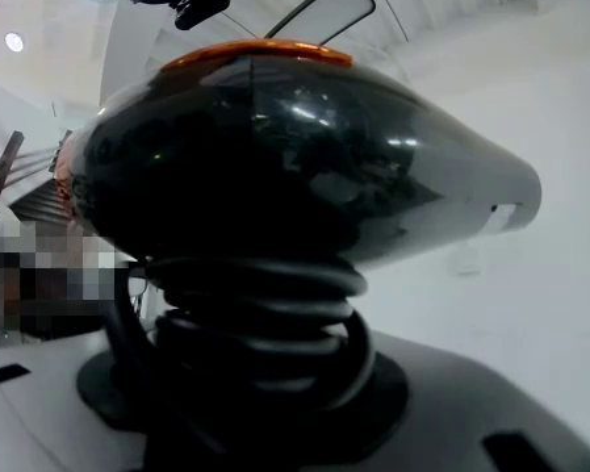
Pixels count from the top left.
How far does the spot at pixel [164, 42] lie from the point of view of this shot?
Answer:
Roughly 690 millimetres.
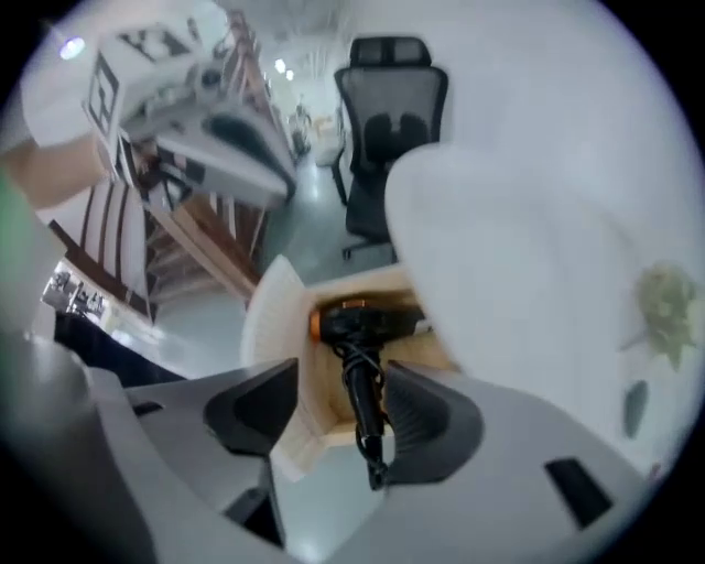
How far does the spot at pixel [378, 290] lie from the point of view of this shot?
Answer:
Roughly 293 millimetres.
